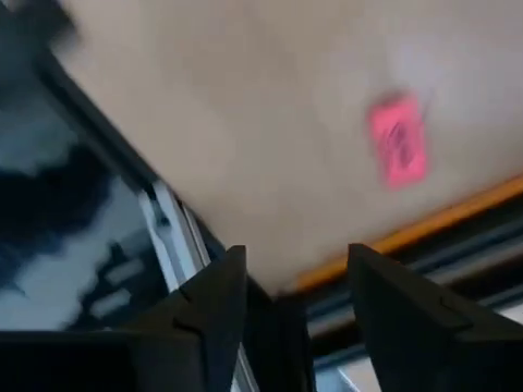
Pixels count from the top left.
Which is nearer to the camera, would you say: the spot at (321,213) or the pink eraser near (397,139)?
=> pink eraser near (397,139)
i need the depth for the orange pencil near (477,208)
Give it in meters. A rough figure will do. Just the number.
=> 0.21
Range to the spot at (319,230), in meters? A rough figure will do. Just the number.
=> 0.22
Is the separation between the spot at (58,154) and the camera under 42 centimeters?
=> Yes.
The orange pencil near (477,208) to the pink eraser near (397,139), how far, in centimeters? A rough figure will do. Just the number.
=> 7
